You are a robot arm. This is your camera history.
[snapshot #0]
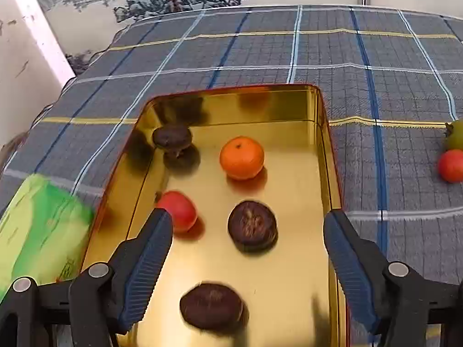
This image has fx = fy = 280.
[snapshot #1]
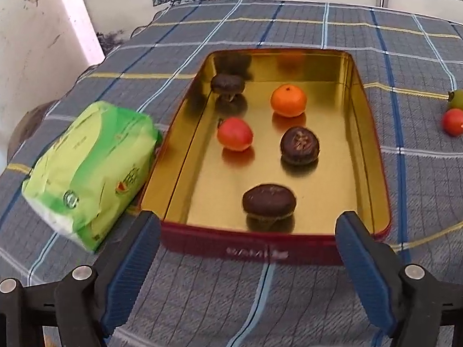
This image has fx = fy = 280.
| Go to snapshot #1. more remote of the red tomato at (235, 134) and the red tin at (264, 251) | red tomato |
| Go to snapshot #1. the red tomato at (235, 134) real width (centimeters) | 3 |
